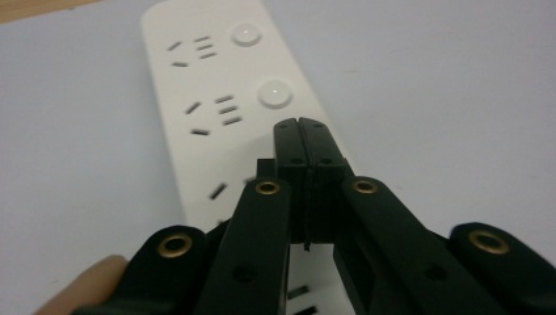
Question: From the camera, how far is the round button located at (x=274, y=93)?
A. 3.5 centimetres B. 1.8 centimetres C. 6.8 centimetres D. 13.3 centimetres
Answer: D.

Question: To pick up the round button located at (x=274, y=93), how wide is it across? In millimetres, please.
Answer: 15 millimetres

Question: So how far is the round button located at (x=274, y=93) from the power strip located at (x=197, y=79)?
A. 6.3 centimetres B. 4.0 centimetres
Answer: B.

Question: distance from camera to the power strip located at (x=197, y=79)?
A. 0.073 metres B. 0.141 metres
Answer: B.

